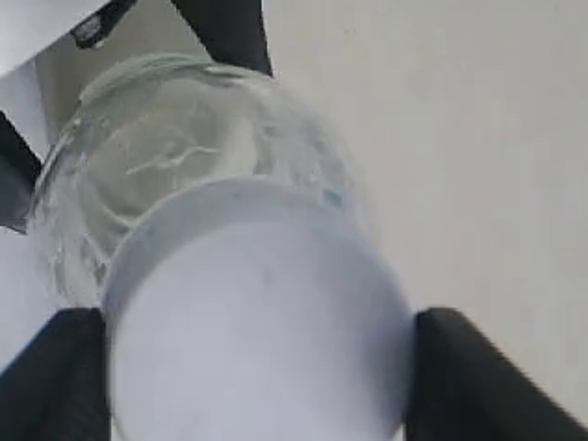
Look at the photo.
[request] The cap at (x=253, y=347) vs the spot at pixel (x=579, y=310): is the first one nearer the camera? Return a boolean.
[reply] true
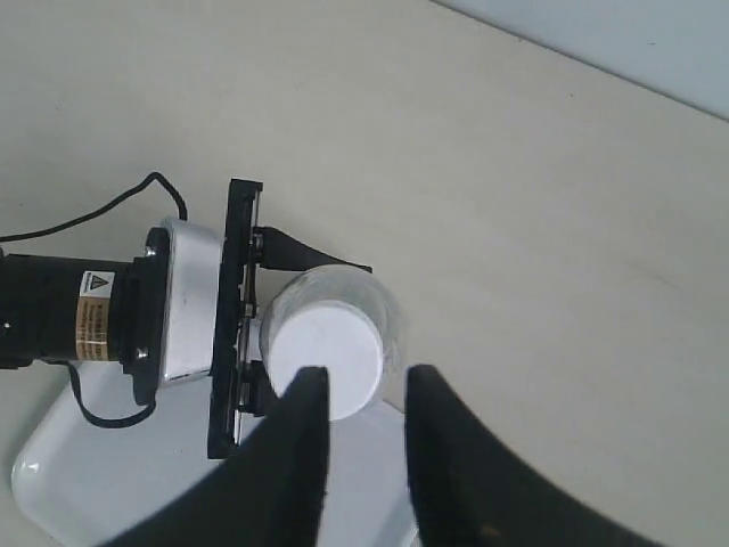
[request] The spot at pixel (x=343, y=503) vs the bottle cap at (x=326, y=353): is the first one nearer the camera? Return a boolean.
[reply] false
